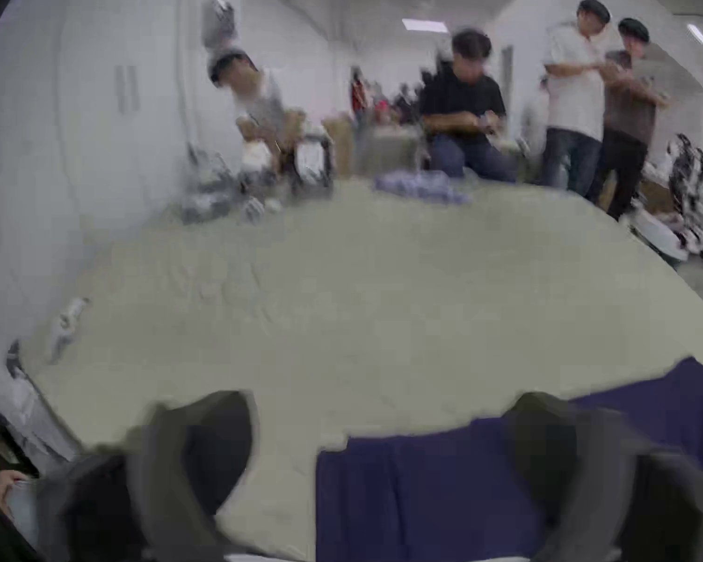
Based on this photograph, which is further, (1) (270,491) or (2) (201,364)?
(2) (201,364)

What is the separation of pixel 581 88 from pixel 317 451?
1877mm

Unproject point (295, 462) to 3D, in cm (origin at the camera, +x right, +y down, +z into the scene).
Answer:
(-6.5, 19.4, 24.1)

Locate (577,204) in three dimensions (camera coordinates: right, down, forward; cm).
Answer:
(94.1, -32.6, 81.1)

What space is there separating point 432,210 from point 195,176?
1.755m

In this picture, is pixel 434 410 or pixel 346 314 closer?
pixel 434 410

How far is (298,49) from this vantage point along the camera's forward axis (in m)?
4.299

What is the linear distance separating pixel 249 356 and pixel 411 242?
41.8cm

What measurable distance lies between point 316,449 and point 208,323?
287 mm

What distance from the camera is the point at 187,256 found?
2.024ft

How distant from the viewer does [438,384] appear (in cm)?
30.5

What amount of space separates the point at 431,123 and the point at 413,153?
117.8cm

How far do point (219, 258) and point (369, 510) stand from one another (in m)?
0.586

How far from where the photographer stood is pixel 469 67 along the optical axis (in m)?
0.972

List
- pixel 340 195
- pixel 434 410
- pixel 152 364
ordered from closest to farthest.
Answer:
pixel 434 410 → pixel 152 364 → pixel 340 195

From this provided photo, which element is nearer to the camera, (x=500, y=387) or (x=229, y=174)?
(x=500, y=387)

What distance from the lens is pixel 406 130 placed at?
8.307 feet

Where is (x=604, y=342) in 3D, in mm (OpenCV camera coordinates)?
(417, 107, 298)

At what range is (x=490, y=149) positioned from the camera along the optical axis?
45.48 inches

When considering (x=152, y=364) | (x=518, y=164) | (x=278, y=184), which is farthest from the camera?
(x=518, y=164)

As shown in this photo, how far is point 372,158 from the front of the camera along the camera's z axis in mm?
2472

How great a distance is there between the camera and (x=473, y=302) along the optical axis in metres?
0.416

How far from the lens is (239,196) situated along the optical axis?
3.142ft
